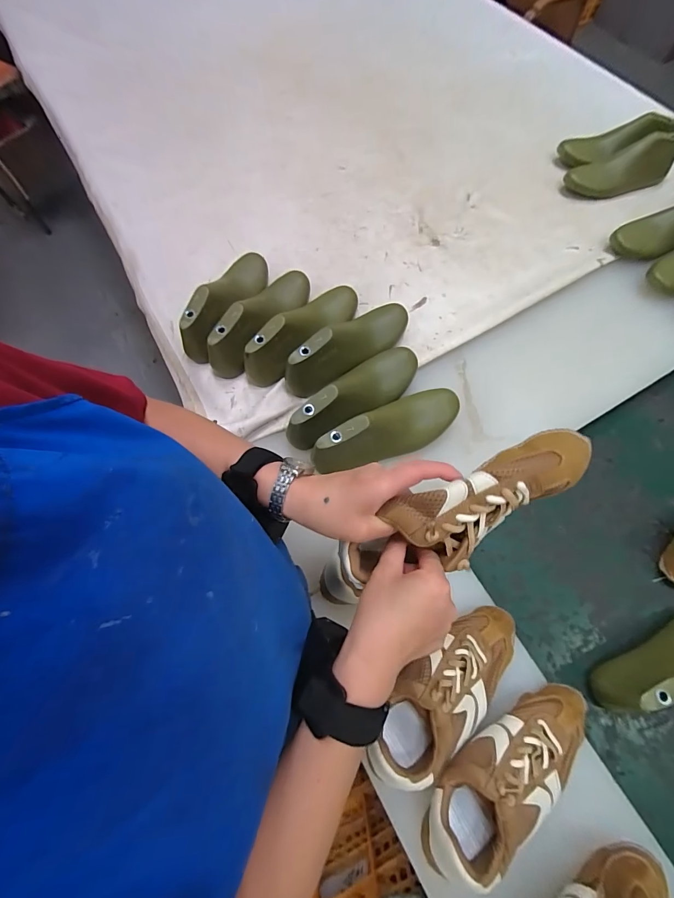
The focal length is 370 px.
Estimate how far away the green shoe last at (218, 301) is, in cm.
63.0
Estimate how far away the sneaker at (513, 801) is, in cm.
39.6
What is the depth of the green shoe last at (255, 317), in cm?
61.6
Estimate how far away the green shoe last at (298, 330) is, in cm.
60.8
